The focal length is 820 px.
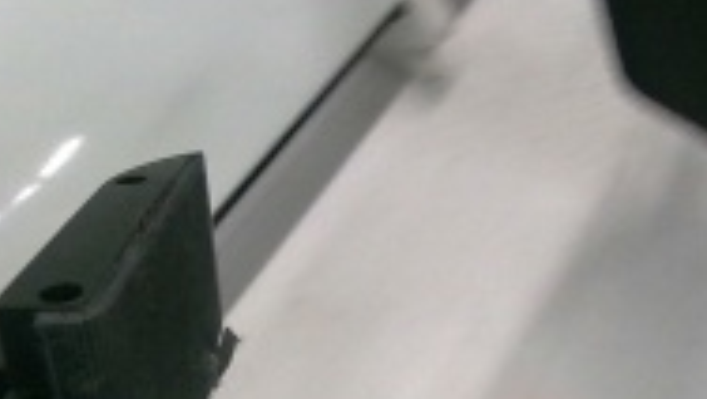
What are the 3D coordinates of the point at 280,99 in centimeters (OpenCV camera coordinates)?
(-1.8, -2.5, 21.8)

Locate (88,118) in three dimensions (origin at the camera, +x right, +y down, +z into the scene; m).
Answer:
(-0.055, -0.016, 0.180)

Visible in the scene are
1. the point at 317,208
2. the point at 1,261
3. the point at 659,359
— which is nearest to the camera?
the point at 1,261

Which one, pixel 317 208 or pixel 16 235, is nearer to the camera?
pixel 16 235

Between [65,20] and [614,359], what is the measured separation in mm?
158

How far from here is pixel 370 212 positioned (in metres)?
0.24

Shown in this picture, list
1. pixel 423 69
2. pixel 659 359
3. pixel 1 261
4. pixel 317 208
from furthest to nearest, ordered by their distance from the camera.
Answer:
pixel 423 69 > pixel 317 208 > pixel 659 359 > pixel 1 261

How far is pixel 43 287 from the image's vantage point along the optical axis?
0.08m

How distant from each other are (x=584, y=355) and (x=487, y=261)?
39 mm

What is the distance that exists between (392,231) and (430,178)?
2.4cm

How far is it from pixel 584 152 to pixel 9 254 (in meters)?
0.17

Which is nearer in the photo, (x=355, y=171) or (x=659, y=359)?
(x=659, y=359)

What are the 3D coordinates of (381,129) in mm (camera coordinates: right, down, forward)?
(10, -21, 261)

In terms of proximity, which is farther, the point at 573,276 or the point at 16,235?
the point at 573,276

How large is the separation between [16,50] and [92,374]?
0.369 feet

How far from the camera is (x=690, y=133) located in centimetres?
27.3

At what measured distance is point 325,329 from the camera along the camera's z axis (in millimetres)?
217

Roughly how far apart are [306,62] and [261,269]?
0.06 m

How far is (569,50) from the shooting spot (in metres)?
0.29

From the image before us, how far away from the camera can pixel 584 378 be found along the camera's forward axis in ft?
0.70

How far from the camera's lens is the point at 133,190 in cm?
10.2

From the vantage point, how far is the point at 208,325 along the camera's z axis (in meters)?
0.11

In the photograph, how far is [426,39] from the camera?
258mm
